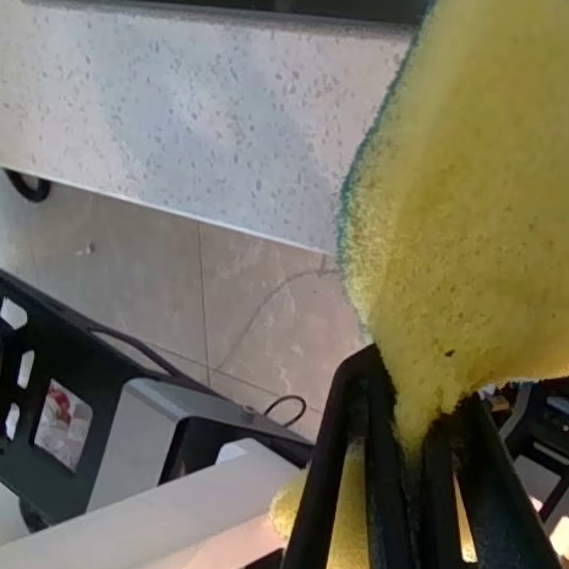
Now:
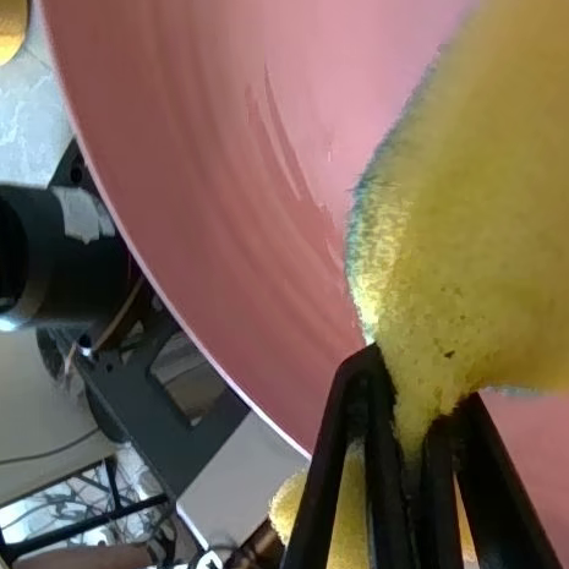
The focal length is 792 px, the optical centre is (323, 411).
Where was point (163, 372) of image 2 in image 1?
[48, 445]
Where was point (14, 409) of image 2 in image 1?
out of view
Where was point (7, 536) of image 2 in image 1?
out of view
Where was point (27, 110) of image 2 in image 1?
out of view
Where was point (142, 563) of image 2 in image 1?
out of view
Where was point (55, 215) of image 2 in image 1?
out of view
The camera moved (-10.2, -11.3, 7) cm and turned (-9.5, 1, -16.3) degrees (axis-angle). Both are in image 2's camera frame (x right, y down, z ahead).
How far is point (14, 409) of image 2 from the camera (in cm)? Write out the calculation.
Same point in image 1: out of view, so can't triangulate
Estimated depth ≈ 174.0 cm
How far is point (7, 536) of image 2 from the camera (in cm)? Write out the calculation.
Same point in image 1: out of view, so can't triangulate
Estimated depth ≈ 206.0 cm
